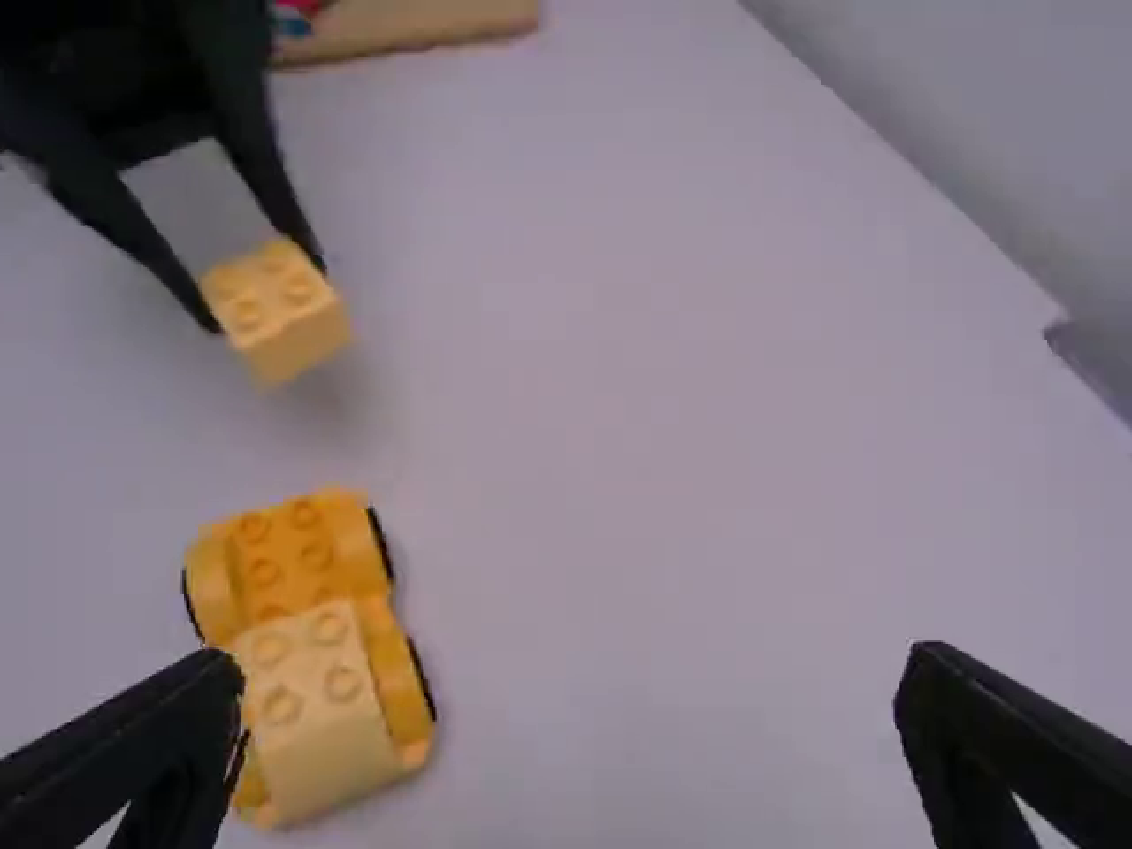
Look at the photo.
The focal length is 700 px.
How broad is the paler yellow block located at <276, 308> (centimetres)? 3.3 cm
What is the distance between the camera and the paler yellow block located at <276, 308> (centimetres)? 20.4 cm
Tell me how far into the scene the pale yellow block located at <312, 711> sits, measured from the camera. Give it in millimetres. 184 mm
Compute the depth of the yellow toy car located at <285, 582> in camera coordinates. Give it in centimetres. 21.8 cm
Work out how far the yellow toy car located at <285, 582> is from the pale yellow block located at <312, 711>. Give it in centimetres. 4.8 cm
